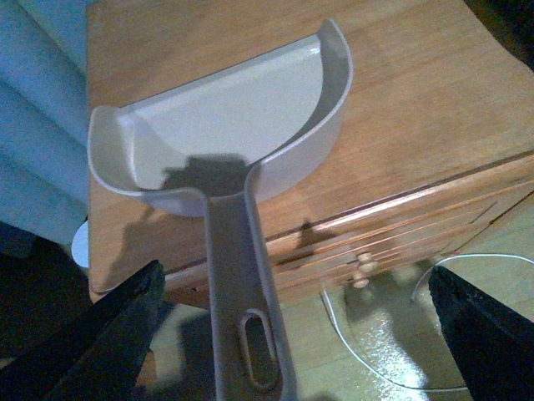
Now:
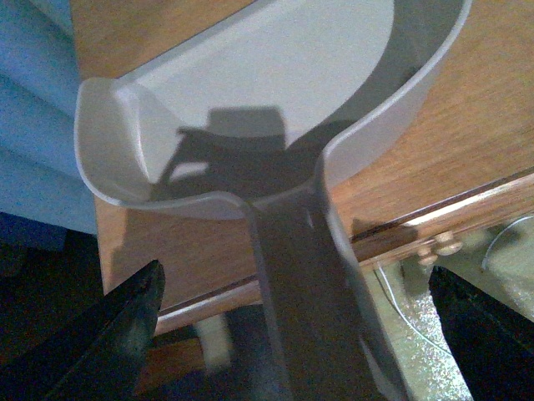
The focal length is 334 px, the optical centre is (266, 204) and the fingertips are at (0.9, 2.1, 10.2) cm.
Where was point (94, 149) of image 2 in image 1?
[101, 154]
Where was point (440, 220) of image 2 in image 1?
[339, 226]
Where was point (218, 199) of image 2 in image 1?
[187, 192]
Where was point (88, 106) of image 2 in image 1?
[98, 125]
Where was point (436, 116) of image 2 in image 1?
[340, 159]
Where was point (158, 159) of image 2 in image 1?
[144, 168]
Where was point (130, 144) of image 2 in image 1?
[125, 155]
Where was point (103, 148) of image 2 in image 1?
[107, 155]
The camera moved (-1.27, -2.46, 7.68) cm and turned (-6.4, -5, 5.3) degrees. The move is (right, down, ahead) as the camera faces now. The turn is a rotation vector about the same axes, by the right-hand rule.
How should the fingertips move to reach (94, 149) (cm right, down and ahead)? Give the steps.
Same point in image 1: (101, 154)
Lens distortion: small
With the camera's turn undone = (101, 154) rotated by (6.4, 5, -5.3) degrees = (127, 132)
Parallax in x = 127 − 94 = 33 px
Pixels from centre = 127 − 266 = -139 px
Depth = (focal length × move right − pixels from centre × move ahead) ÷ parallax = (334 × (-1.27) − (-139) × 7.68) ÷ 33 = (-424.18 − (-1067.52)) ÷ 33 = 643.34 ÷ 33 = 19.5 cm
Right of the camera = (x − centre x) × depth ÷ focal length = (94 − 266) × 19.5 ÷ 334 = -10.0 cm
Down from the camera = (y − centre y) × depth ÷ focal length = (149 − 204) × 19.5 ÷ 334 = -3.2 cm
From the fingertips = (right, down, depth) − fingertips = (-10.0, -3.2, 19.5) − (0.9, 2.1, 10.2) = (-10.9, -5.3, 9.3) cm
Between the fingers? no
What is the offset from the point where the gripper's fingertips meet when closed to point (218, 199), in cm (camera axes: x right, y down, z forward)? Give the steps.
Same point in image 1: (187, 192)
Lens distortion: small
With the camera's turn undone = (187, 192) rotated by (6.4, 5, -5.3) degrees = (214, 161)
Parallax in y = 161 − 199 = -38 px
Pixels from centre = 161 − 204 = -43 px
Depth = (focal length × move down − pixels from centre × move ahead) ÷ parallax = (334 × (-2.46) − (-43) × 7.68) ÷ (-38) = (-821.64 − (-330.24)) ÷ (-38) = -491.4 ÷ (-38) = 12.9 cm
Right of the camera = (x − centre x) × depth ÷ focal length = (218 − 266) × 12.9 ÷ 334 = -1.9 cm
Down from the camera = (y − centre y) × depth ÷ focal length = (199 − 204) × 12.9 ÷ 334 = -0.2 cm
From the fingertips = (right, down, depth) − fingertips = (-1.9, -0.2, 12.9) − (0.9, 2.1, 10.2) = (-2.8, -2.3, 2.7) cm
Between the fingers? no
